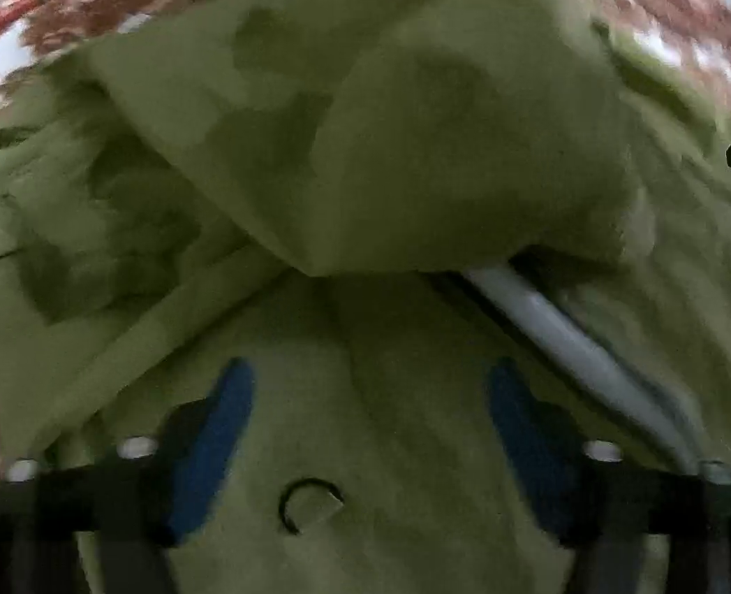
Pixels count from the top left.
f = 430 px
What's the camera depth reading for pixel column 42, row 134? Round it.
Close to 22 cm.
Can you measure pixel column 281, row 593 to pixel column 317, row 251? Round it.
It's about 14 cm.
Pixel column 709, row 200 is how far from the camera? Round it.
It's about 25 cm away.
